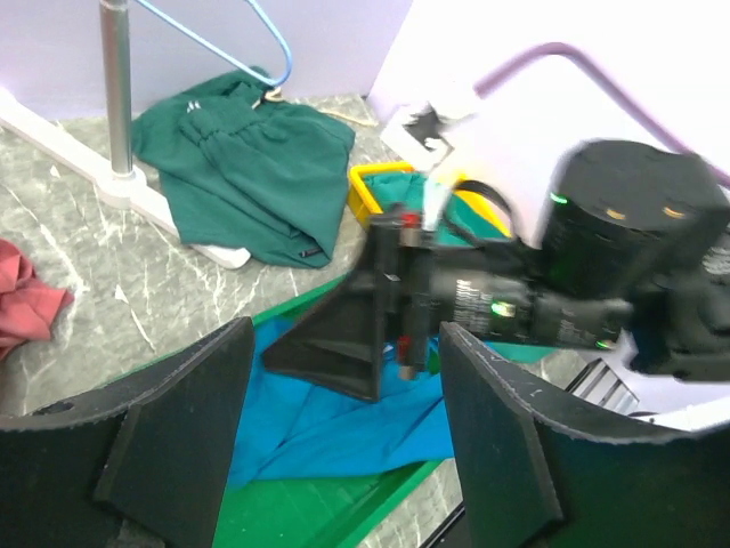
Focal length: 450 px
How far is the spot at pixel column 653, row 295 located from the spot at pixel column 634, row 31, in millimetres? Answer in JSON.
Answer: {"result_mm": 554}
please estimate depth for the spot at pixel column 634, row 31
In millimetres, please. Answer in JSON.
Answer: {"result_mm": 599}
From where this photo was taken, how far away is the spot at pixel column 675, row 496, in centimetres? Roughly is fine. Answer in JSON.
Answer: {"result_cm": 4}
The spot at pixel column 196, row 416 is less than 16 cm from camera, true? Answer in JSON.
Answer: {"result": true}
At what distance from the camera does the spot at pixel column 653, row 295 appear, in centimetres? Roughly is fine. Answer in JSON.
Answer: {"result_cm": 22}
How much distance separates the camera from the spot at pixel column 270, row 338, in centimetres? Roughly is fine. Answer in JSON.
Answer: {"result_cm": 46}
